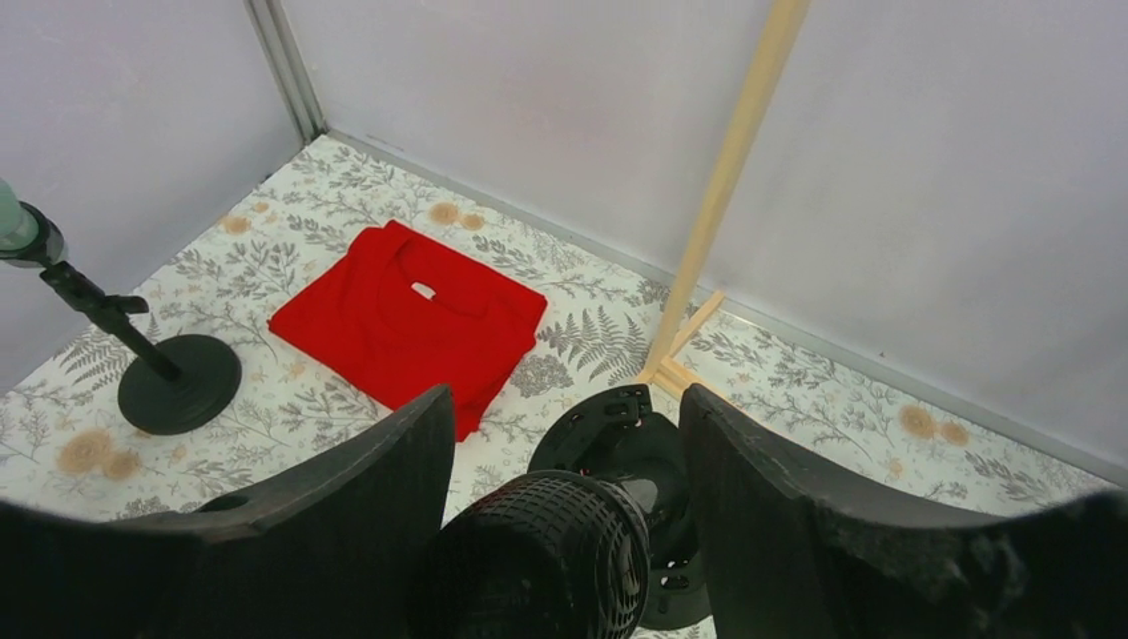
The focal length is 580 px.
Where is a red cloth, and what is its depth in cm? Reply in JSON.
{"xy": [401, 342], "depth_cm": 61.3}
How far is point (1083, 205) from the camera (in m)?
0.443
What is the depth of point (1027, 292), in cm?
51.9
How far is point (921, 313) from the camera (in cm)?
59.2
